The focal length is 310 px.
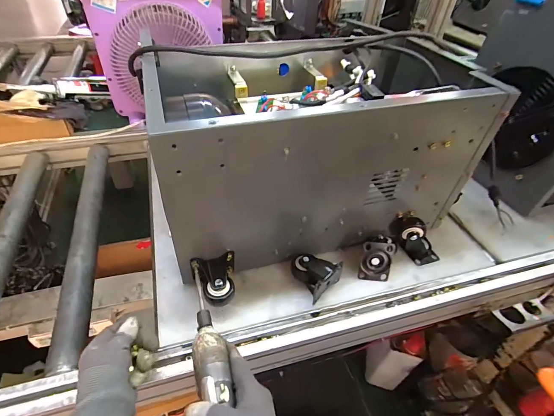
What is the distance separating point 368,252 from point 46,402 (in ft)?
1.654

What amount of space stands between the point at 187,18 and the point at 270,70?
0.281 m

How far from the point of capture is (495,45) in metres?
0.672

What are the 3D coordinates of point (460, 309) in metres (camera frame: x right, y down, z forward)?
(0.327, 0.182, 0.584)

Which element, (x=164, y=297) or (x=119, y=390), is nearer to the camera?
(x=119, y=390)

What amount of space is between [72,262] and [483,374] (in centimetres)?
100.9

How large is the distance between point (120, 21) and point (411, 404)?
4.827 feet

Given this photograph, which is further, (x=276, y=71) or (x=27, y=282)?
(x=27, y=282)

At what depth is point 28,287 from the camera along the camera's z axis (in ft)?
2.839

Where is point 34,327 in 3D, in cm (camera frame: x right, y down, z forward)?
(-55.0, 26.9, 67.7)

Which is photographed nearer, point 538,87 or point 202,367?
point 202,367

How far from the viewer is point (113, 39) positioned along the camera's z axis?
72.2 cm

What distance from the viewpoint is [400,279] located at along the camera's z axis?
1.819ft

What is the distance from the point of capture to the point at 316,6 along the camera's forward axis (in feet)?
4.125

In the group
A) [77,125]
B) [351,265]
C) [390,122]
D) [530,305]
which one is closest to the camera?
[390,122]

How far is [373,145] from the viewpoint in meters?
0.463

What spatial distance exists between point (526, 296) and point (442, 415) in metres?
0.703

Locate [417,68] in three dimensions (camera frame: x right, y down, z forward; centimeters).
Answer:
(28.0, -28.0, 64.9)

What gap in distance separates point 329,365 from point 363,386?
0.135 meters

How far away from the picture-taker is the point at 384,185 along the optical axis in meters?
0.565

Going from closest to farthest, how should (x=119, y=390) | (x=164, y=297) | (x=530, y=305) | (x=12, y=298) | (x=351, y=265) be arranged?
(x=119, y=390)
(x=164, y=297)
(x=351, y=265)
(x=530, y=305)
(x=12, y=298)

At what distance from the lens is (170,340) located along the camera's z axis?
0.435 metres

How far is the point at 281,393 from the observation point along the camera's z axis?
113.6cm
